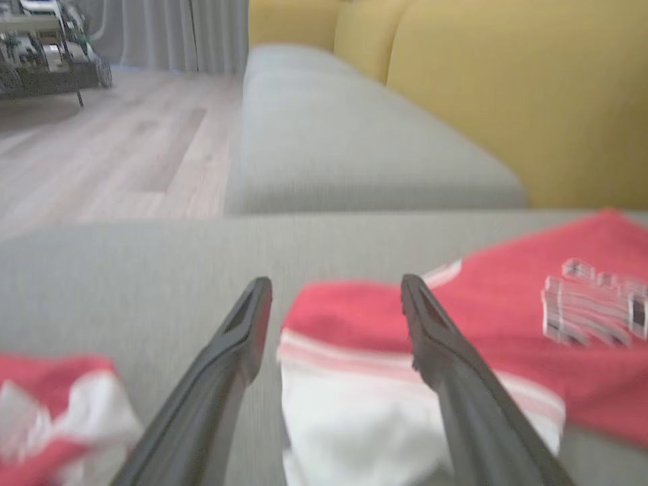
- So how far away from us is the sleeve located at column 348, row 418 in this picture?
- 16 cm
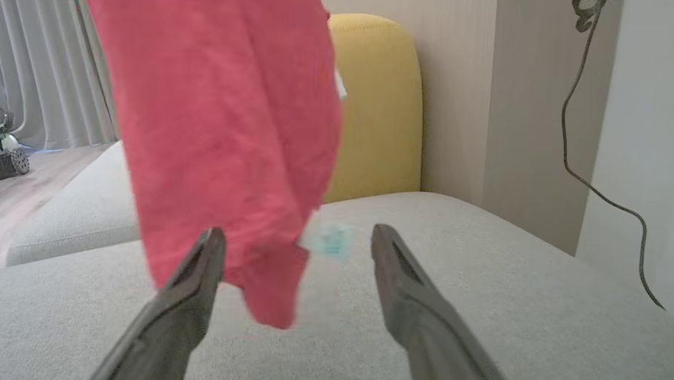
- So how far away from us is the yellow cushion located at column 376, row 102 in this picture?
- 68 cm
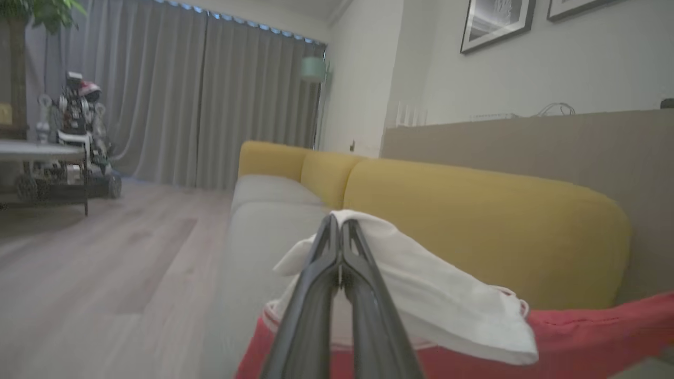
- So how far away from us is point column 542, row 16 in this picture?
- 101 cm
